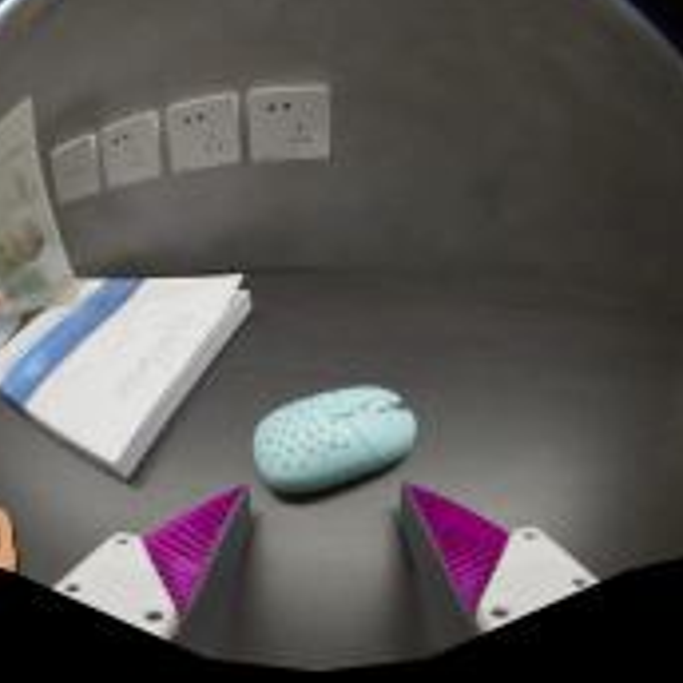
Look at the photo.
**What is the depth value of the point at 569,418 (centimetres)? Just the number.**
23.8

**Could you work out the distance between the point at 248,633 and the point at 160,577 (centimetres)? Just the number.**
9.4

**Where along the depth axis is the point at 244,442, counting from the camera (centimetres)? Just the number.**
22.6

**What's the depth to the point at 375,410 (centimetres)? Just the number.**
20.9

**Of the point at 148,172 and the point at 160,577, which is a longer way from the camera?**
point at 148,172

